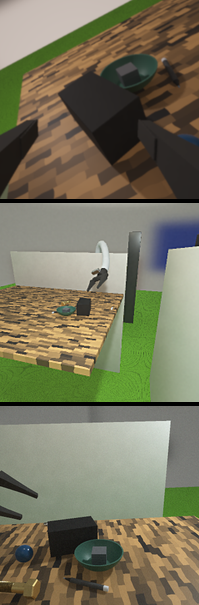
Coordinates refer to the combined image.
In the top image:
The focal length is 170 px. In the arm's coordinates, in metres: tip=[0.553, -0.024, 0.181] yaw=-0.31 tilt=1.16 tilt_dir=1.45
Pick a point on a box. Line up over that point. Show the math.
Box: at (104, 114)
Spot straight below the gripper: (128, 194)
Gap right in the image ≈ 0.003 m
Gap up in the image ≈ 0.061 m
Image right, in the arm's axes = (cos(yaw), sin(yaw)) = (cos(-0.31), sin(-0.31)) = (0.952, -0.305)
Image up, in the arm's axes = (-sin(yaw), cos(yaw)) = (0.305, 0.952)
Move = gap right × image right + gap up × image up = 0.003 × (0.952, -0.305) + 0.061 × (0.305, 0.952) = (0.021, 0.057) m
Target = tip + move = (0.553, -0.024) + (0.021, 0.057) = (0.574, 0.033) m
Distance to move = √(0.021² + 0.057²) = 0.061 m
Lined up before the move (within 0.02 m)? 0.061 ≥ 0.02, so no
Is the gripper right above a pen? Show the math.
Pen: at (170, 72)
Spot straight below the gripper: (128, 194)
Gap right in the image ≈ 0.120 m
Gap up in the image ≈ 0.185 m
Image right, in the arm's axes = (cos(yaw), sin(yaw)) = (cos(-0.31), sin(-0.31)) = (0.952, -0.305)
Image up, in the arm's axes = (-sin(yaw), cos(yaw)) = (0.305, 0.952)
Move = gap right × image right + gap up × image up = 0.120 × (0.952, -0.305) + 0.185 × (0.305, 0.952) = (0.171, 0.140) m
Target = tip + move = (0.553, -0.024) + (0.171, 0.140) = (0.724, 0.116) m
Distance to move = √(0.171² + 0.140²) = 0.221 m
Lined up (within 0.02 m)? 0.221 ≥ 0.02, so no
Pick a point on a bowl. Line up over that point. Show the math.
Bowl: at (140, 62)
Spot straight below the gripper: (128, 194)
Gap right in the image ≈ 0.080 m
Gap up in the image ≈ 0.236 m
Image right, in the arm's axes = (cos(yaw), sin(yaw)) = (cos(-0.31), sin(-0.31)) = (0.952, -0.305)
Image up, in the arm's axes = (-sin(yaw), cos(yaw)) = (0.305, 0.952)
Move = gap right × image right + gap up × image up = 0.080 × (0.952, -0.305) + 0.236 × (0.305, 0.952) = (0.148, 0.200) m
Target = tip + move = (0.553, -0.024) + (0.148, 0.200) = (0.701, 0.176) m
Distance to move = √(0.148² + 0.200²) = 0.249 m
Lined up before the move (within 0.02 m)? 0.249 ≥ 0.02, so no
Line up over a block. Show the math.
Block: at (128, 74)
Spot straight below the gripper: (128, 194)
Gap right in the image ≈ 0.047 m
Gap up in the image ≈ 0.186 m
Image right, in the arm's axes = (cos(yaw), sin(yaw)) = (cos(-0.31), sin(-0.31)) = (0.952, -0.305)
Image up, in the arm's axes = (-sin(yaw), cos(yaw)) = (0.305, 0.952)
Move = gap right × image right + gap up × image up = 0.047 × (0.952, -0.305) + 0.186 × (0.305, 0.952) = (0.101, 0.163) m
Target = tip + move = (0.553, -0.024) + (0.101, 0.163) = (0.654, 0.139) m
Distance to move = √(0.101² + 0.163²) = 0.192 m
Lined up before the move (within 0.02 m)? 0.192 ≥ 0.02, so no
